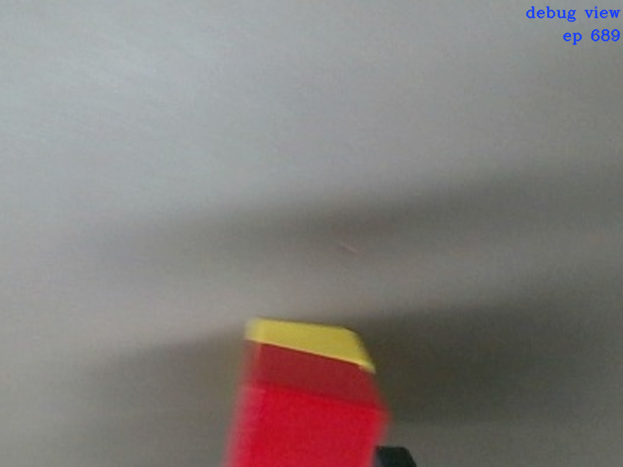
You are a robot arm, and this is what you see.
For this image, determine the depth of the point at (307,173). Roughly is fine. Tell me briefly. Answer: Close to 33 cm.
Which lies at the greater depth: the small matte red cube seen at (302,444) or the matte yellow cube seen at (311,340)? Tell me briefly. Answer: The matte yellow cube, by depth.
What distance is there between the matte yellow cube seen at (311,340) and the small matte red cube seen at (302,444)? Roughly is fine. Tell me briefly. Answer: It's about 7 cm.
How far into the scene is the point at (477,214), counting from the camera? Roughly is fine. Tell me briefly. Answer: Maybe 34 cm.
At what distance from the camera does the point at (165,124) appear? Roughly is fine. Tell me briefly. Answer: Roughly 32 cm.
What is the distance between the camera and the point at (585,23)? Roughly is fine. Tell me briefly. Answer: 33 cm or so.
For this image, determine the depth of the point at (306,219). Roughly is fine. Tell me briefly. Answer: I'd estimate 33 cm.
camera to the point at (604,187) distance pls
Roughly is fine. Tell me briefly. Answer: It's roughly 34 cm from the lens.
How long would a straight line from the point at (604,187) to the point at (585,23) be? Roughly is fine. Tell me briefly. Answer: ~8 cm
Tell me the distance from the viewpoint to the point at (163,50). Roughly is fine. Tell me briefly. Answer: The depth is 31 cm.
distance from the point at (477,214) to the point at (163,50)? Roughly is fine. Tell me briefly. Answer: ~17 cm
